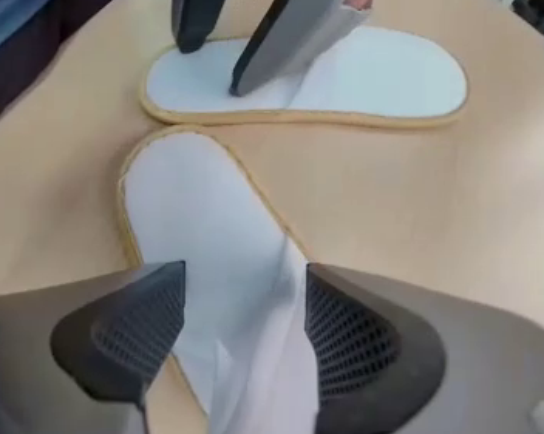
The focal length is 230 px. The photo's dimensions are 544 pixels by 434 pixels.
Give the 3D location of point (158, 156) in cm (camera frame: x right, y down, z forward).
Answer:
(-6.6, -3.3, 12.2)

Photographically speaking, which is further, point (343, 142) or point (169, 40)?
point (169, 40)

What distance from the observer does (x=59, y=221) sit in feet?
0.43

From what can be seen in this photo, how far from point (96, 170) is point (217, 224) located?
0.10 metres

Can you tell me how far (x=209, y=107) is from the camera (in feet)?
0.46

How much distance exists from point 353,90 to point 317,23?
0.223ft

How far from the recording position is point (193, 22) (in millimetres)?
104

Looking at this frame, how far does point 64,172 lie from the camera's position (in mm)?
137

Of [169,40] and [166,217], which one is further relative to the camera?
[169,40]

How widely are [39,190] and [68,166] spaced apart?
36 mm

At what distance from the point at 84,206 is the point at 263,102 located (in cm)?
14.8

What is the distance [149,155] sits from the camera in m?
0.12

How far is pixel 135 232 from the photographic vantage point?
12.1 cm

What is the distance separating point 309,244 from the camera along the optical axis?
0.13 m

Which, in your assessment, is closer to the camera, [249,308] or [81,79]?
[249,308]

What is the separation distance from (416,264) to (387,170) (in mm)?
58

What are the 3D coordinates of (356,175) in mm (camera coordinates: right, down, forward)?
(50, -23, 134)

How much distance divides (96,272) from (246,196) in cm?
10.3

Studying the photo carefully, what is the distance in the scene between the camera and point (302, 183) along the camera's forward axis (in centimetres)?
13.2

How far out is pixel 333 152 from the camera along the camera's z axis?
13.3 cm

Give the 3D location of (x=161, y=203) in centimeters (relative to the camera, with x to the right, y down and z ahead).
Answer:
(-6.1, -0.6, 12.1)
